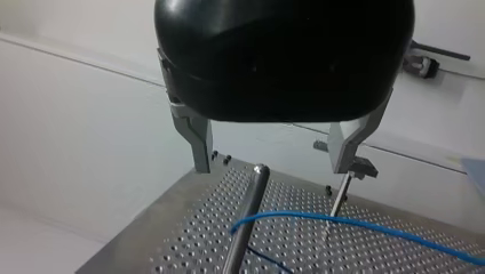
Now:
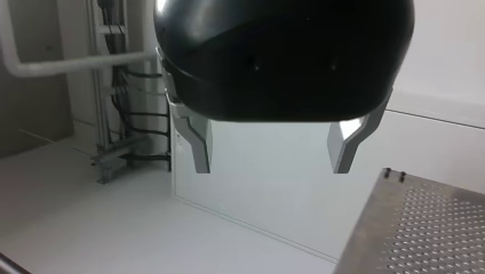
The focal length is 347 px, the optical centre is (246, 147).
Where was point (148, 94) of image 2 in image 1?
out of view
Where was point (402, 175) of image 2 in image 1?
[227, 158]
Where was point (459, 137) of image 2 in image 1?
[291, 137]
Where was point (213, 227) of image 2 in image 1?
[31, 234]
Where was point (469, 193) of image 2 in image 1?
[286, 177]
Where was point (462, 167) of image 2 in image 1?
[293, 165]
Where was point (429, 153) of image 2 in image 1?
[266, 151]
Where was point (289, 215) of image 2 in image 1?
[128, 217]
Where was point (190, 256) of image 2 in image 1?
out of view
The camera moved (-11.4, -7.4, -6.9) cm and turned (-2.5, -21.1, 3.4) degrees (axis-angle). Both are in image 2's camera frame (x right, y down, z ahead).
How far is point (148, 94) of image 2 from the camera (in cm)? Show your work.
Same point in image 1: out of view, so can't triangulate
Depth ~ 190.2 cm
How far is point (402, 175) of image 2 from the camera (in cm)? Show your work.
Same point in image 1: (227, 158)
Lens distortion: small
Without the rotation = (227, 158) rotated by (2.5, 21.1, -3.4) degrees = (359, 140)
Parallax in x = 359 - 402 = -43 px
Pixels from centre = 359 - 246 = 113 px
Depth = (focal length * move right - pixels from centre * move ahead) / parallax = (347 * (-11.4) - 113 * (-6.9)) / (-43) = (-3955.8 - (-779.7)) / (-43) = -3176.1 / (-43) = 73.9 cm
